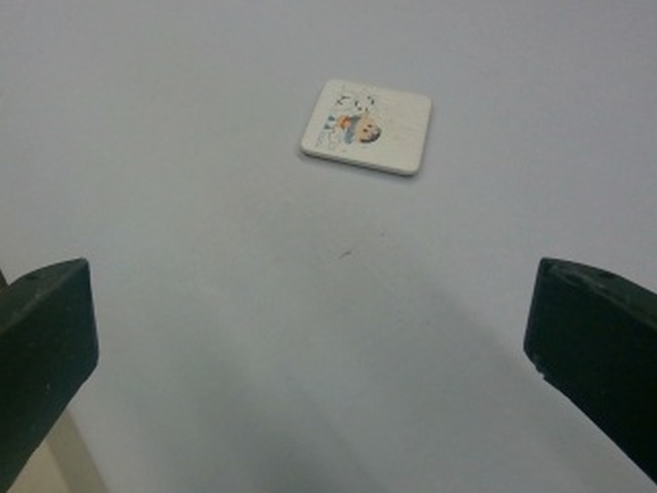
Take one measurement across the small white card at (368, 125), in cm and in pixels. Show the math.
Actual size: about 5.6 cm
Edges: (312, 114), (423, 137)
Size in the image = sqrt((423 - 312)^2 + (137 - 114)^2) = 113 px
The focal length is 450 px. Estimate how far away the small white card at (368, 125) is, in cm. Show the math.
Depth = focal length * actual size / size in the image = 450 * 5.6 / 113 = 22.3 cm
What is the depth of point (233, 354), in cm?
16.6
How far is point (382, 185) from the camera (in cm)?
20.8
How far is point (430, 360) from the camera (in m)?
0.163
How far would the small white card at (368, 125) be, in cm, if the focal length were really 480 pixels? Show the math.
Depth = focal length * actual size / size in the image = 480 * 5.6 / 113 = 23.8 cm
